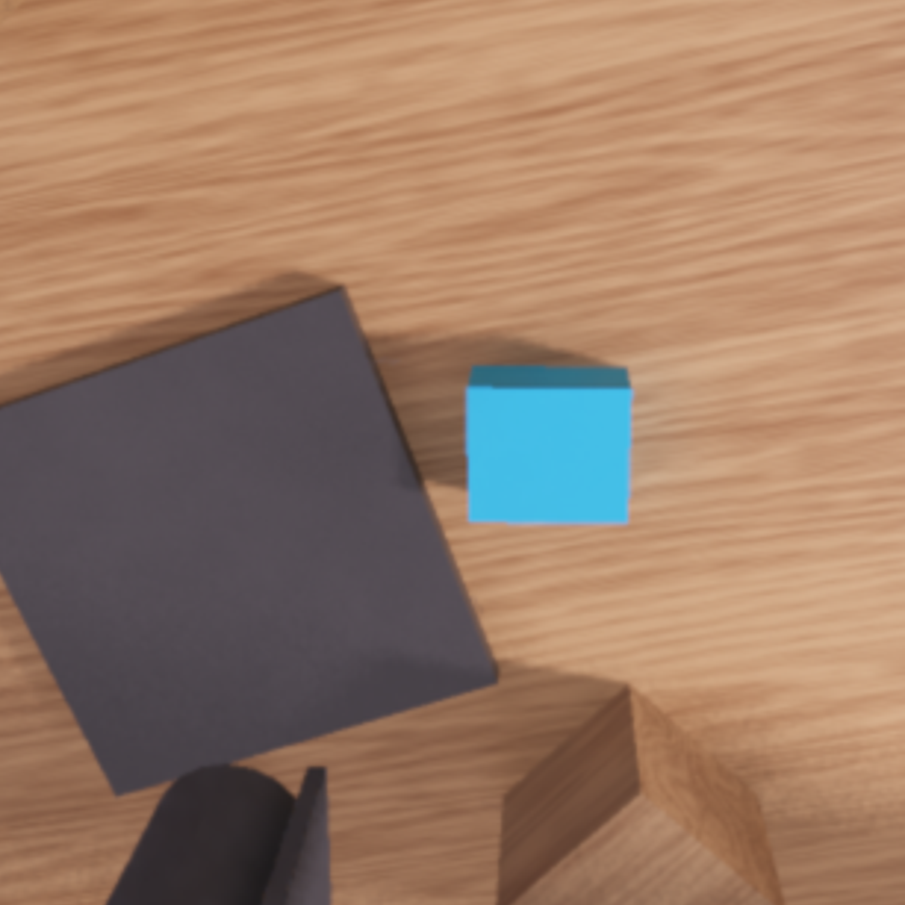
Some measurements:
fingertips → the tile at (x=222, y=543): 6 inches
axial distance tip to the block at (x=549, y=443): 5 inches
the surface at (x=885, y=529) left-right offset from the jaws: Right by 2 inches
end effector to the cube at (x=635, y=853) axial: 4 inches
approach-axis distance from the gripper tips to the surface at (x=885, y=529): 5 inches
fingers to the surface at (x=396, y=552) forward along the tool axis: 5 inches
